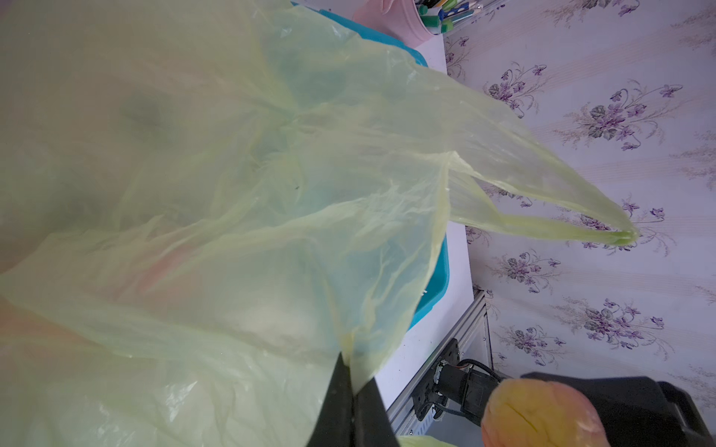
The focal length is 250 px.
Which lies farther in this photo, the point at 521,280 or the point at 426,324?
the point at 521,280

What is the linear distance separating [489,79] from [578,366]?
2.487ft

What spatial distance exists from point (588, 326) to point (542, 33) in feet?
2.203

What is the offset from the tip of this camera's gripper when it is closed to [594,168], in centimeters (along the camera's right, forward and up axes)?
(53.3, 45.9, 15.8)

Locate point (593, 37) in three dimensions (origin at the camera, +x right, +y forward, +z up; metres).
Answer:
(0.479, 0.501, 0.342)

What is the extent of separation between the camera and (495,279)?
77.3 cm

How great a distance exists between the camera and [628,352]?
0.599 metres

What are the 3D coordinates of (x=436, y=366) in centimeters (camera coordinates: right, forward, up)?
(19.3, 58.3, -31.8)

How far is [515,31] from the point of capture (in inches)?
22.81

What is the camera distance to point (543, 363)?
743 millimetres

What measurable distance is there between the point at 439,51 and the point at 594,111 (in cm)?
35.3

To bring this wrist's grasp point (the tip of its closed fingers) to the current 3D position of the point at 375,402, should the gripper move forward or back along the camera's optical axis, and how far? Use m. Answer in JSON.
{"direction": "back", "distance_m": 0.027}

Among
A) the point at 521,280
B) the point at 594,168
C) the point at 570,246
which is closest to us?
the point at 594,168

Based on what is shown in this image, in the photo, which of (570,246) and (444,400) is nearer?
(444,400)

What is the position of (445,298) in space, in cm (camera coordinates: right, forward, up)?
(23.1, 63.2, -18.5)

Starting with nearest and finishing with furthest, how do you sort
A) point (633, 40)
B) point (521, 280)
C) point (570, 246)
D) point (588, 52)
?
point (633, 40) < point (588, 52) < point (570, 246) < point (521, 280)

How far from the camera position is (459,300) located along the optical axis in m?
0.683

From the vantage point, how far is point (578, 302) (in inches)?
25.29

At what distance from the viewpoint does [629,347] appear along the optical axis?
59.6cm

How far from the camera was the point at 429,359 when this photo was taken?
0.585 metres

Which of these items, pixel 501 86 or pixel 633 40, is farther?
pixel 501 86

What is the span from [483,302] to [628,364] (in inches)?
12.78

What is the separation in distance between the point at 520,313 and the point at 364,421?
2.865ft

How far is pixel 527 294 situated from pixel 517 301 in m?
0.039

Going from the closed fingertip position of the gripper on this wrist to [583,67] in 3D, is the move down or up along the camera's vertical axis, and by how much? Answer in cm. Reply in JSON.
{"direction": "up", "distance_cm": 34.8}

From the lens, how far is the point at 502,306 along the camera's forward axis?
0.781 metres

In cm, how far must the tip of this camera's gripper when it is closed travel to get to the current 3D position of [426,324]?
53.7
